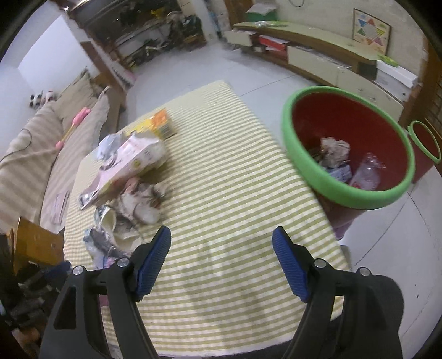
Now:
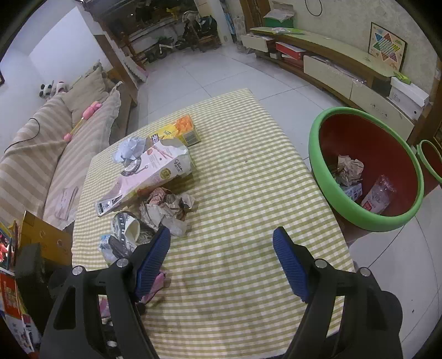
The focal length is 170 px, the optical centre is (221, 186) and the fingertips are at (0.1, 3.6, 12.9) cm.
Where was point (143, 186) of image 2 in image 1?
[117, 177]
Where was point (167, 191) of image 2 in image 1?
[140, 180]
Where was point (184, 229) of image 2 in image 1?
[158, 217]
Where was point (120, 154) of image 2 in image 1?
[100, 151]
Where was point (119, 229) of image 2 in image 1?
[99, 221]
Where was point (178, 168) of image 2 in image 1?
[149, 157]
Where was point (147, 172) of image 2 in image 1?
[121, 164]
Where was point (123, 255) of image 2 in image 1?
[109, 249]
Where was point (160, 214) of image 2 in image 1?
[133, 203]
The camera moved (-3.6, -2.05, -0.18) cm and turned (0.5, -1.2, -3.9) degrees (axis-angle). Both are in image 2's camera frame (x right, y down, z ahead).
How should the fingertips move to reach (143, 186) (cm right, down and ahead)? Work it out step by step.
Match in image 1: (117, 177)
Lens distortion: too large to triangulate
Depth ≈ 21.3 cm
Right of the camera ≈ -10.5 cm
Down from the camera ≈ 0.1 cm
Offset = (right, down, depth) − fingertips = (-10.5, 0.1, 21.3) − (0.1, 3.6, 12.9) = (-10.6, -3.5, 8.4) cm
If I closed now, would that point be between the fingertips? no
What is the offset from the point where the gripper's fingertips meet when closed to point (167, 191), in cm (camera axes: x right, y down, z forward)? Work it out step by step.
Match in image 1: (140, 180)
Lens distortion: too large to triangulate
Depth ≈ 23.2 cm
Right of the camera ≈ -7.6 cm
Down from the camera ≈ 0.8 cm
Offset = (right, down, depth) − fingertips = (-7.6, 0.8, 23.2) − (0.1, 3.6, 12.9) = (-7.7, -2.8, 10.3) cm
If I closed now, would that point be between the fingertips? no
